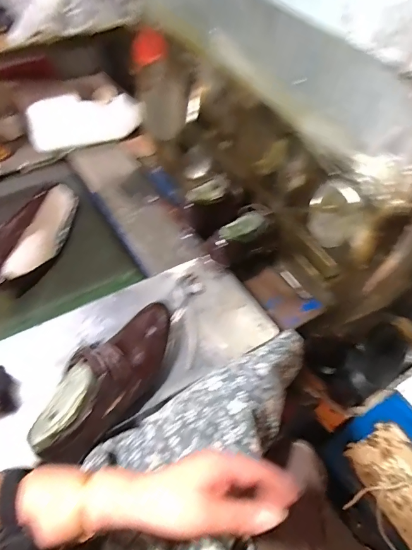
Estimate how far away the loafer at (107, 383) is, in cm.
55.1
